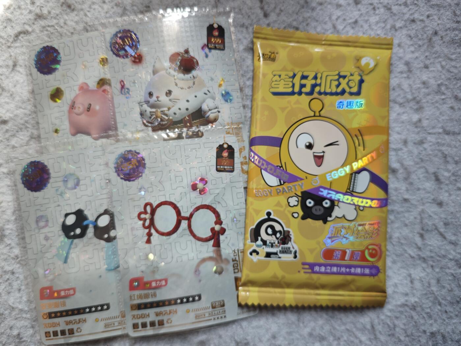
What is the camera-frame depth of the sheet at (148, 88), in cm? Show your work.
Edges: (34, 92), (237, 65)
Physical size across the view: about 9.9 cm
Apparent size = sqrt((237 - 34)^2 + (92 - 65)^2) = 205 px
Focal length: about 310 px
Depth = focal length * physical size / apparent size = 310 * 9.9 / 205 = 15.0 cm
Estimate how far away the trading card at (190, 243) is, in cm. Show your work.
Edges: (174, 130), (195, 328)
Physical size across the view: about 9.5 cm
Apparent size = sqrt((195 - 174)^2 + (328 - 130)^2) = 199 px
Depth = focal length * physical size / apparent size = 310 * 9.5 / 199 = 14.8 cm
